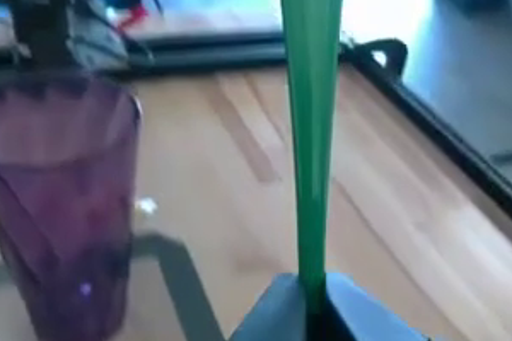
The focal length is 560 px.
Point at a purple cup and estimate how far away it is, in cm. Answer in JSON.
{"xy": [45, 125], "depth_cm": 31.1}
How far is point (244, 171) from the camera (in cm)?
51.5
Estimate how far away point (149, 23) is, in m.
0.690
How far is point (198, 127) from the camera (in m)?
0.563
